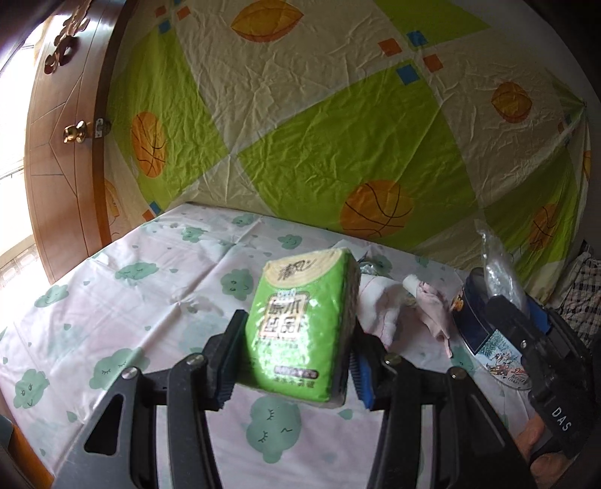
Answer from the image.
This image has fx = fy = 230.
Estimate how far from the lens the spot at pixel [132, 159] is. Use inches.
Approximately 18.7 inches.
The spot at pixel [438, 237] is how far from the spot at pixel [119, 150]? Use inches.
Approximately 35.3 inches.
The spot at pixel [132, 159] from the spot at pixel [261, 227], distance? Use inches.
Approximately 16.9 inches.
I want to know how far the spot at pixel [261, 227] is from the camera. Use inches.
Approximately 18.6 inches.
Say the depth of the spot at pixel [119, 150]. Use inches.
Approximately 18.8 inches.
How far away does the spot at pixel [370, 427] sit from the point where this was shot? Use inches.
Approximately 6.1 inches.
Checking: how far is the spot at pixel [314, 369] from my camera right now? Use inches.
Approximately 2.9 inches.
